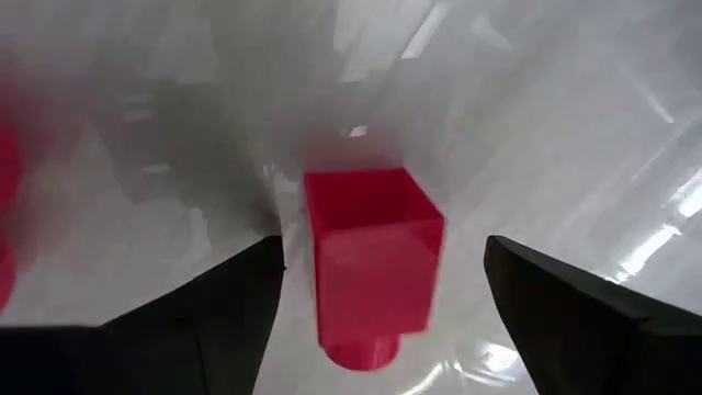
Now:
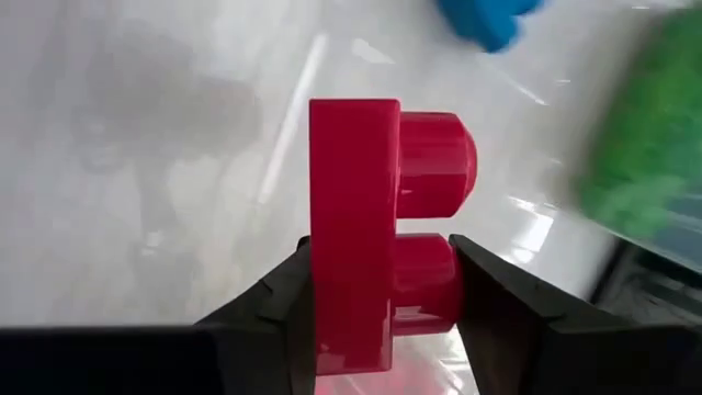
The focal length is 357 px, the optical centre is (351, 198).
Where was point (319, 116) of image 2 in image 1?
moved
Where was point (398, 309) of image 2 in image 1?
moved
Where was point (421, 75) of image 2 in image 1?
[669, 156]
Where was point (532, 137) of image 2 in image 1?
out of view
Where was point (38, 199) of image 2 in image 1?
[37, 261]
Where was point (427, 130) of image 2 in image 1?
moved
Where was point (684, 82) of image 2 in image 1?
out of view
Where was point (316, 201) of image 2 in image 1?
moved
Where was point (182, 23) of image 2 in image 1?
[309, 18]
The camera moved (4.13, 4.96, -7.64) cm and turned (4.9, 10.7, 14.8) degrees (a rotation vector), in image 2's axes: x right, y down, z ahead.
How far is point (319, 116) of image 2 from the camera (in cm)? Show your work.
In image 1: it moved, so can't triangulate
Depth: about 7.5 cm
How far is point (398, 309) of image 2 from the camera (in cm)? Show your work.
In image 1: it moved, so can't triangulate
Depth: about 8.5 cm
